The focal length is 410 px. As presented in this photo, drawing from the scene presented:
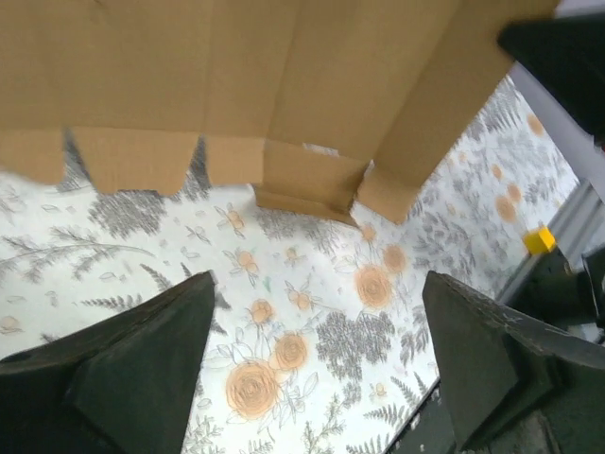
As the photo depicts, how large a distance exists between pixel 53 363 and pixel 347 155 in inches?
11.55

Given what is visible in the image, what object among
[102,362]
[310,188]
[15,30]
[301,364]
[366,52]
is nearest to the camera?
[102,362]

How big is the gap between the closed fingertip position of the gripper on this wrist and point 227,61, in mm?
178

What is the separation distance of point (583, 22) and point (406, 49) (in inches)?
3.81

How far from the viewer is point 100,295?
10.90 inches

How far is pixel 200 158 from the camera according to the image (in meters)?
0.35

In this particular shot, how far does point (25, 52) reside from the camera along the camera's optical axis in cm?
23.1

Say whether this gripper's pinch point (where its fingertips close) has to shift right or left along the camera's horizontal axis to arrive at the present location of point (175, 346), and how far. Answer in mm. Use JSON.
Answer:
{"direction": "left", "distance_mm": 41}

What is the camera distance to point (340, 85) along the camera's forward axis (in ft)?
0.93

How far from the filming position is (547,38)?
0.22 m

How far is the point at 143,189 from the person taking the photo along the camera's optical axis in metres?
0.31

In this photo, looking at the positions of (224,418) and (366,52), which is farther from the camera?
(224,418)

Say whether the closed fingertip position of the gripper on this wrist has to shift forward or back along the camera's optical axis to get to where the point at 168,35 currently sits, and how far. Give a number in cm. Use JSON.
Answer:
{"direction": "forward", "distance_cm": 8.6}

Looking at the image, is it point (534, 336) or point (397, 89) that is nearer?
point (534, 336)

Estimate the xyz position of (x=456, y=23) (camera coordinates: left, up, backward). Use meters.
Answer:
(-0.092, 0.122, -0.239)

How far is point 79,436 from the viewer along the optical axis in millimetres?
70

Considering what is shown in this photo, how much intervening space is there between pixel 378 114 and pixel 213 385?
22.9cm

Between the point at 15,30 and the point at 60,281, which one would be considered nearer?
the point at 15,30

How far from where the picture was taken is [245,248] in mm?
337

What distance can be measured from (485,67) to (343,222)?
0.615ft

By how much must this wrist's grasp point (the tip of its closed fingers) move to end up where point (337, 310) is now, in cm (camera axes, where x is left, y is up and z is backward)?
(-2.5, -5.3, -20.8)

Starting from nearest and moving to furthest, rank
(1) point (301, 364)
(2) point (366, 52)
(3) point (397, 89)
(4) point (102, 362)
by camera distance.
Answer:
1. (4) point (102, 362)
2. (2) point (366, 52)
3. (3) point (397, 89)
4. (1) point (301, 364)

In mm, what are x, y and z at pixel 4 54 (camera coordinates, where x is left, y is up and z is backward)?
(162, 94, -231)

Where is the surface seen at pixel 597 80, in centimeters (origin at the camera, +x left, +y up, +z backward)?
(-16.1, 8.0, -21.1)

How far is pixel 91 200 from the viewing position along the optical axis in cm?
29.5

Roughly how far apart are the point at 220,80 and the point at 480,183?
1.250 feet

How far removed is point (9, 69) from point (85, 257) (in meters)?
0.12
